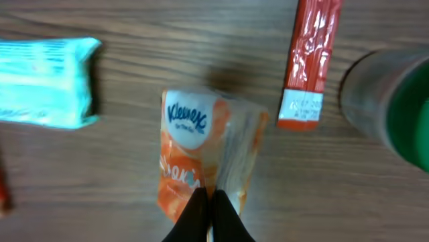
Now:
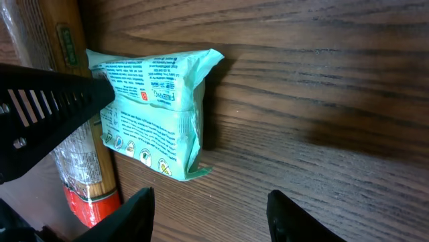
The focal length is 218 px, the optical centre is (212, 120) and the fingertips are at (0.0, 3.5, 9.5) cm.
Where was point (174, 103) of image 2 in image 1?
[64, 71]
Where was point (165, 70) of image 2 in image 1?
[54, 49]
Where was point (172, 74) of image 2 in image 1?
[60, 52]
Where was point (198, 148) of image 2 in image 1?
[89, 100]
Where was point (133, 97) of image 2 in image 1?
[23, 69]
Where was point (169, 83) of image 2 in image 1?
[58, 58]
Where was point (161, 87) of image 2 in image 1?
[52, 61]
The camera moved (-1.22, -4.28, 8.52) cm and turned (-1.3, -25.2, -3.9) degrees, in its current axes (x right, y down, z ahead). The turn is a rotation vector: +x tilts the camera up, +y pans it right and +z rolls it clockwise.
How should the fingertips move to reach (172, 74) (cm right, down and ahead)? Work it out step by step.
Same point in image 1: (60, 52)
Lens distortion: small, but the point shifts too little to triangulate reliably
Depth ≈ 11.4 cm
Right of the camera = (x − centre x) × depth ÷ focal length = (172 − 212) × 11.4 ÷ 218 = -2.1 cm
Down from the camera = (y − centre y) × depth ÷ focal length = (74 − 120) × 11.4 ÷ 218 = -2.4 cm
Offset = (right, down, depth) − fingertips = (-2.1, -2.4, 11.4) − (0.0, 3.5, 9.5) = (-2.1, -5.9, 1.9) cm
Between the fingers? no
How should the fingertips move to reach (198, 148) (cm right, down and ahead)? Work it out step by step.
Same point in image 1: (89, 100)
Lens distortion: small
With the camera's turn undone = (89, 100) rotated by (1.3, 25.2, 3.9) degrees = (197, 94)
Disparity in y = 94 − 148 = -54 px
Pixels from centre = 94 − 120 = -26 px
Depth = (focal length × move down − pixels from centre × move ahead) ÷ disparity = (218 × (-4.28) − (-26) × 8.52) ÷ (-54) = (-933.04 − (-221.52)) ÷ (-54) = -711.52 ÷ (-54) = 13.2 cm
Right of the camera = (x − centre x) × depth ÷ focal length = (198 − 212) × 13.2 ÷ 218 = -0.8 cm
Down from the camera = (y − centre y) × depth ÷ focal length = (148 − 120) × 13.2 ÷ 218 = 1.7 cm
Offset = (right, down, depth) − fingertips = (-0.8, 1.7, 13.2) − (0.0, 3.5, 9.5) = (-0.8, -1.8, 3.7) cm
Between the fingers? no
